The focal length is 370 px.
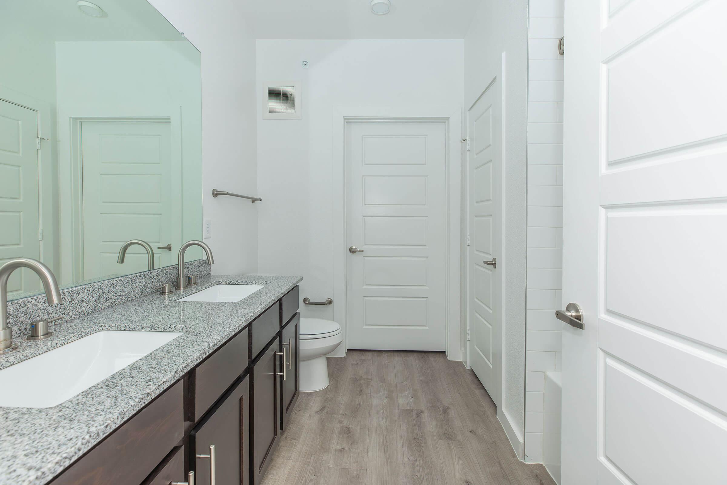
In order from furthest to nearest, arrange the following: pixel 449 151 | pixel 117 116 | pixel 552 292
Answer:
pixel 449 151 → pixel 552 292 → pixel 117 116

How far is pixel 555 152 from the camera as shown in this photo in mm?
1621

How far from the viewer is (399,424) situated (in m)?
2.04

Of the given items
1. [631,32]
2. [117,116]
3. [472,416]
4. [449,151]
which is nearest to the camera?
[631,32]

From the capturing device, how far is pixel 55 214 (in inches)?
43.7

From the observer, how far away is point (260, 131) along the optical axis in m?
3.03

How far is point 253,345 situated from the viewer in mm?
1343

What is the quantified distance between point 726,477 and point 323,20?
306cm

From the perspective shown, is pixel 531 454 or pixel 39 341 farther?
pixel 531 454

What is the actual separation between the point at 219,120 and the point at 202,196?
54 centimetres

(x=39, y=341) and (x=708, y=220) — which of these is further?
(x=39, y=341)

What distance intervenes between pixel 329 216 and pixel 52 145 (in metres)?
2.05

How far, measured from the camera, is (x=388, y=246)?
3141mm

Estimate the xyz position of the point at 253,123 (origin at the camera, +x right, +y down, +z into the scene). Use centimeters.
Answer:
(-87, -94, 295)

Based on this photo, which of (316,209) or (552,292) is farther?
(316,209)

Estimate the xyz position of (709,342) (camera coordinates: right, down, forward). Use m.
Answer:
(0.59, 0.17, 0.63)

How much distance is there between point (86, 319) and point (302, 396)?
1.53 metres

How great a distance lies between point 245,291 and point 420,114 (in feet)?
6.49

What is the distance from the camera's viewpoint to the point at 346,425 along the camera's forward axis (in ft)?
6.65

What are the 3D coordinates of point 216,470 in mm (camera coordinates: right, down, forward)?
(-402, 623, 1018)

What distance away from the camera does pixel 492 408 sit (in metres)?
2.22

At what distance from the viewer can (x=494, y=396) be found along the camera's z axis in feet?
7.27

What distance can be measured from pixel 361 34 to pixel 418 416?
2.76 metres
